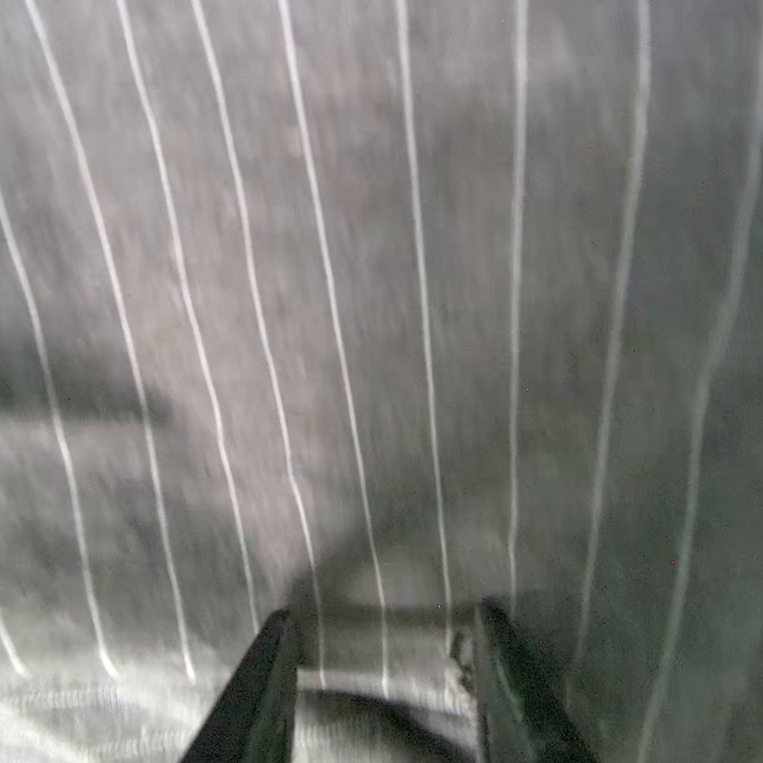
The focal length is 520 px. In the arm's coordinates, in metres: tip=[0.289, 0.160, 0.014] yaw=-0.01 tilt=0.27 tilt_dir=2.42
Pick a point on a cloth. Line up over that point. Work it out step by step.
Cloth: pixel (214, 253)
Spot straight below the gripper: (376, 632)
Gap right in the picture: about -0.023 m
Gap up in the picture: about 0.065 m
Picture right, in the arm's axes = (cos(yaw), sin(yaw)) = (cos(-0.01), sin(-0.01)) = (1.000, -0.010)
Picture up, in the arm's axes = (-sin(yaw), cos(yaw)) = (0.010, 1.000)
Move = gap right * picture right + gap up * picture up = -0.023 * (1.000, -0.010) + 0.065 * (0.010, 1.000) = (-0.022, 0.065) m
Target = tip + move = (0.289, 0.160) + (-0.022, 0.065) = (0.267, 0.225) m
Length of the move = sqrt((-0.022)^2 + 0.065^2) = 0.069 m
Lined up before moving (within 0.02 m)? 0.069 >= 0.02, so no
